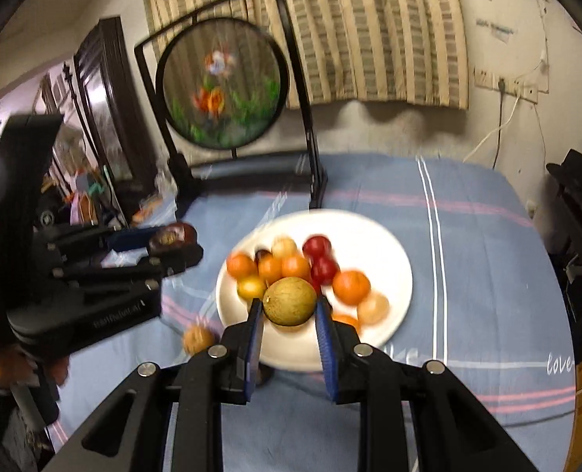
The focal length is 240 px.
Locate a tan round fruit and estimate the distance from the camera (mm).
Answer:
(290, 300), 109 mm

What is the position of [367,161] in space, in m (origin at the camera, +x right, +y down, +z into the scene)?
(0.188, -0.183, 0.552)

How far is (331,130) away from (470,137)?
25.53 inches

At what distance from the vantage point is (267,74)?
1.181ft

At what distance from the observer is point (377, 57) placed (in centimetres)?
66.1

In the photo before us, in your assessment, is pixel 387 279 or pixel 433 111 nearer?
pixel 387 279

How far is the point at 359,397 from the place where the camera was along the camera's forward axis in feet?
0.201

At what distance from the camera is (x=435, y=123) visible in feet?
2.657

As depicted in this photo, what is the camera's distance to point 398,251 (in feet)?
0.990

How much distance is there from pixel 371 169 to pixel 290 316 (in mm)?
488

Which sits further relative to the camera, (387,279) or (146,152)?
(146,152)

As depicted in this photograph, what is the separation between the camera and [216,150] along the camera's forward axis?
496mm

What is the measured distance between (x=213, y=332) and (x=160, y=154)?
1606mm

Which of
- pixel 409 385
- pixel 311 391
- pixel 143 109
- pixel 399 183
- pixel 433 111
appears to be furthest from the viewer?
pixel 143 109

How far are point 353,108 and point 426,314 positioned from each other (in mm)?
947

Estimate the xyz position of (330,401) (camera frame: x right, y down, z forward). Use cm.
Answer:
(4.0, 16.9, 20.3)

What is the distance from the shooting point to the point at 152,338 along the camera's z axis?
299mm

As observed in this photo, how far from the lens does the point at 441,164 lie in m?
0.477
